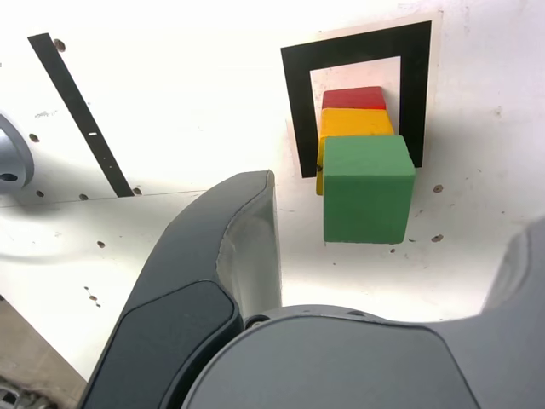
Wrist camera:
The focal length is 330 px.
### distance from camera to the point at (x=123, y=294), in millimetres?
436

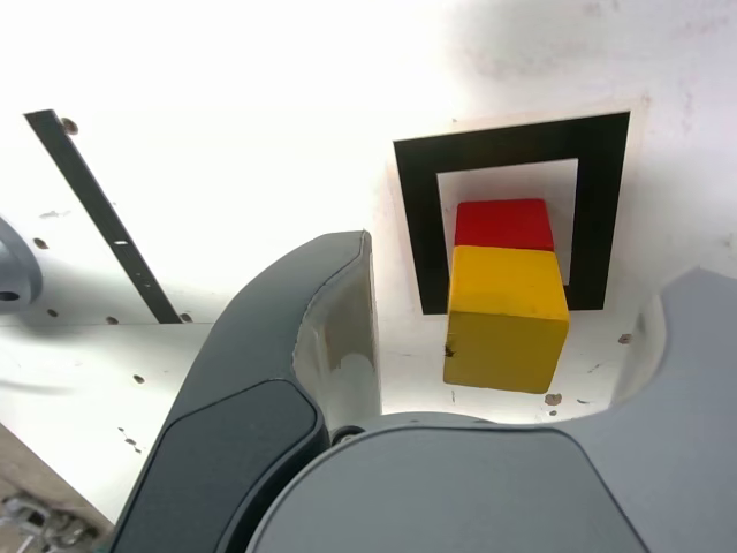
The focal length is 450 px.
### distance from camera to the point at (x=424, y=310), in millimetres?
264

